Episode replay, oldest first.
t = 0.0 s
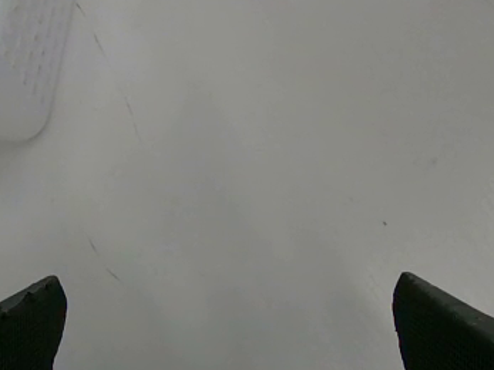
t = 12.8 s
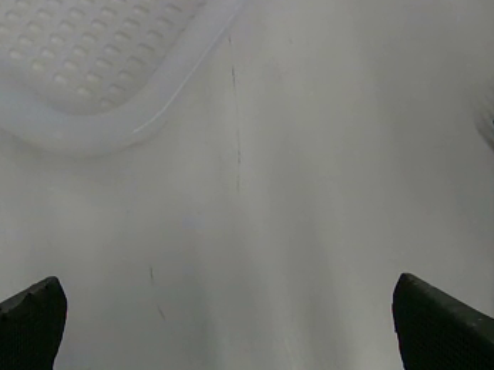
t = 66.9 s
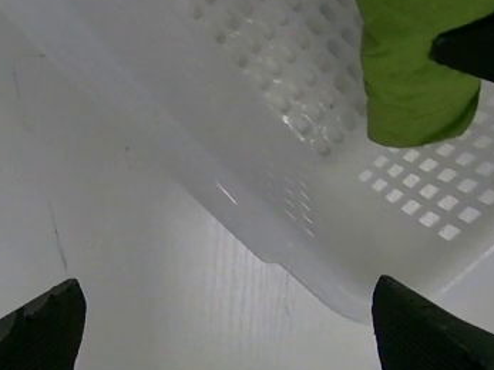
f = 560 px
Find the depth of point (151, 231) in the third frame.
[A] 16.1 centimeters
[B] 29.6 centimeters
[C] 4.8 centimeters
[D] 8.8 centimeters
[B]
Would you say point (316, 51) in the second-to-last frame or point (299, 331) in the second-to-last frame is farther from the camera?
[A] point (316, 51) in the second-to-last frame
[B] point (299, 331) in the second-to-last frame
[A]
